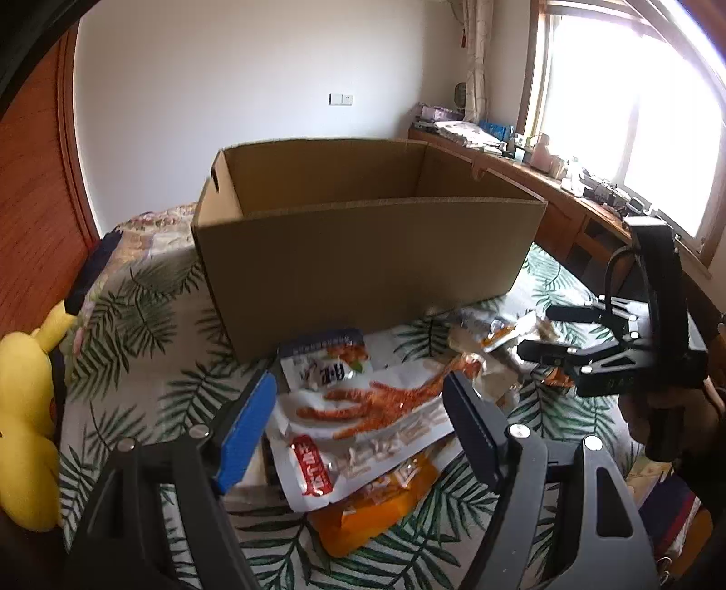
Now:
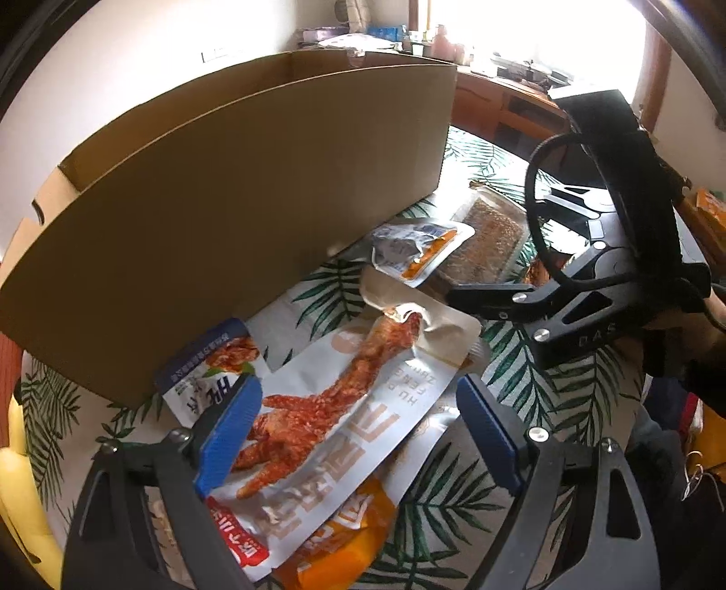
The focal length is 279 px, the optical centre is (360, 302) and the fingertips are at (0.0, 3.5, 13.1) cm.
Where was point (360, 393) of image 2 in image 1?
[438, 394]
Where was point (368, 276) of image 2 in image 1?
[454, 331]
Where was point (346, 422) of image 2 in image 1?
[425, 408]
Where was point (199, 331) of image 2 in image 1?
[322, 328]
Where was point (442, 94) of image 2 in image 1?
[534, 224]
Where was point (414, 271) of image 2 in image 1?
[487, 343]
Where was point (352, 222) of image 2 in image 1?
[446, 295]
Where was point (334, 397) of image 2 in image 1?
[420, 393]
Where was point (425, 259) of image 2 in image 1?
[494, 338]
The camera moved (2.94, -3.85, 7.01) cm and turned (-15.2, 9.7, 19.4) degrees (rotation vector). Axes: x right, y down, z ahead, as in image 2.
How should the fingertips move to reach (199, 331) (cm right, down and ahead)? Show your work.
In image 1: (322, 328)
Lens distortion: too large to triangulate
Depth by eye ≈ 13.9 cm
Right of the camera ≈ -9.2 cm
Down from the camera ≈ 1.6 cm
Offset = (right, down, depth) − fingertips = (-9.2, 1.6, 13.9) − (0.0, 3.5, 13.1) = (-9.2, -1.9, 0.8) cm
If I closed now, would that point be between the fingertips? no
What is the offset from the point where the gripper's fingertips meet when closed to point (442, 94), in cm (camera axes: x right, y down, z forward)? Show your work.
In image 1: (534, 224)
Lens distortion: too large to triangulate
Depth by eye ≈ 14.6 cm
Right of the camera ≈ 5.6 cm
Down from the camera ≈ -14.3 cm
Offset = (right, down, depth) − fingertips = (5.6, -14.3, 14.6) − (0.0, 3.5, 13.1) = (5.6, -17.8, 1.5) cm
If I closed now, would that point be between the fingertips? no
